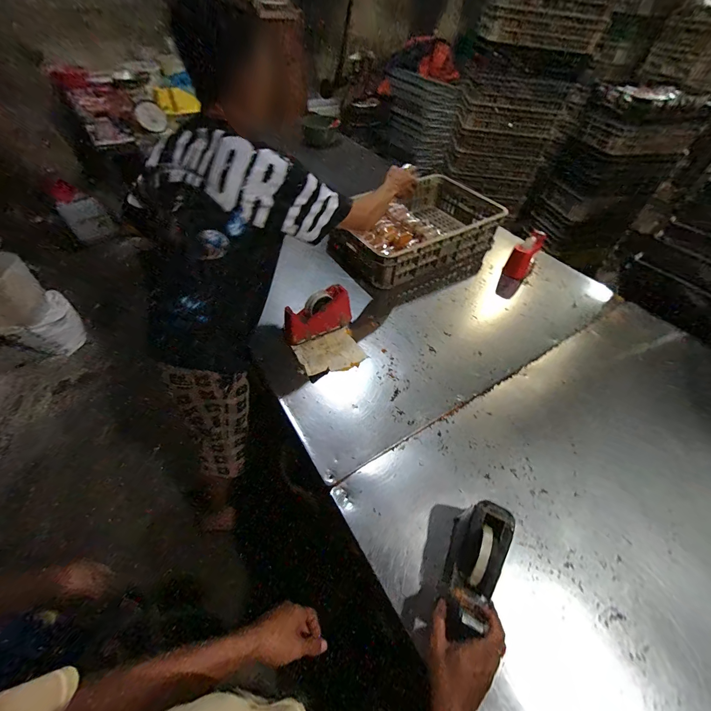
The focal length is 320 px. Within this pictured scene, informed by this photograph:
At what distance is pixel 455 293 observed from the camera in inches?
42.73

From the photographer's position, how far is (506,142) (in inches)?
83.76

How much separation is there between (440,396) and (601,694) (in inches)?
22.16

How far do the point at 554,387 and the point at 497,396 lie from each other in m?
0.17

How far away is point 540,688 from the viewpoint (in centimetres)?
50.2

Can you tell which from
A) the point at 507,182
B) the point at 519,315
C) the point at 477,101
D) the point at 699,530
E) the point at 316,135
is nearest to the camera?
the point at 699,530

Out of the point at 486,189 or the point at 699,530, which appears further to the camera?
the point at 486,189

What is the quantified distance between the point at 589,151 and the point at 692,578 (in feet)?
7.66

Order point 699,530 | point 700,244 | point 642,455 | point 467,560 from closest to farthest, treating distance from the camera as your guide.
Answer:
point 467,560 → point 699,530 → point 642,455 → point 700,244

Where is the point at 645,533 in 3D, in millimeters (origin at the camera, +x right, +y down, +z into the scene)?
(583, 358, 638)

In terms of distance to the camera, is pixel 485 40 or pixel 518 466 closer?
pixel 518 466

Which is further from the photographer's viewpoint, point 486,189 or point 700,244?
point 486,189

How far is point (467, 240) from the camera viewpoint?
1.15 meters

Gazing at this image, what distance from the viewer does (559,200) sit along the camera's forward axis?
2.19 meters

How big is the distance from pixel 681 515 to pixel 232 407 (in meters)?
1.09

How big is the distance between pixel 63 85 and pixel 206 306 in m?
2.11

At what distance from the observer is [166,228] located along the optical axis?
2.414 ft

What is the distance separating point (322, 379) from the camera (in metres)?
0.85

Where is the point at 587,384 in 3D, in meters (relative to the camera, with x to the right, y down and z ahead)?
(0.639, 0.079, 0.873)

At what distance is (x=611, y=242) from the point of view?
2143 millimetres

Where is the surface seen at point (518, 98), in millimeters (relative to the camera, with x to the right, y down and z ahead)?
(1000, -1580, 1951)

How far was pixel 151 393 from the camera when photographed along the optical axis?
31.54 inches

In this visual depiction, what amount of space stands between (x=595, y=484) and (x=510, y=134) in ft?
7.48
